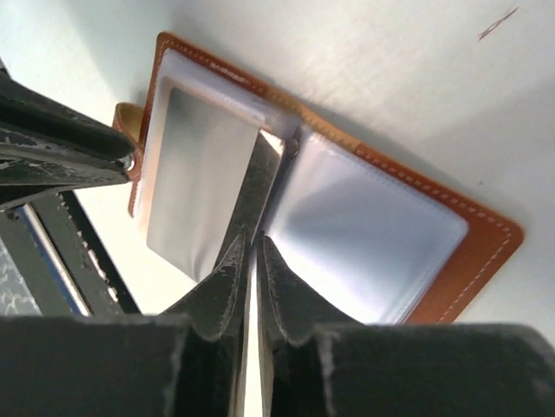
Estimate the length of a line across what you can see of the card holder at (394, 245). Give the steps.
Real span: about 16.6 cm
Opposite edges: (115, 115), (460, 310)
Span in the image = sqrt((460 - 115)^2 + (310 - 115)^2) = 396 px
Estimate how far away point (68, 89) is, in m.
0.229
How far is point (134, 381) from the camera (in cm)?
3.0
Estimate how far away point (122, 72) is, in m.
0.198
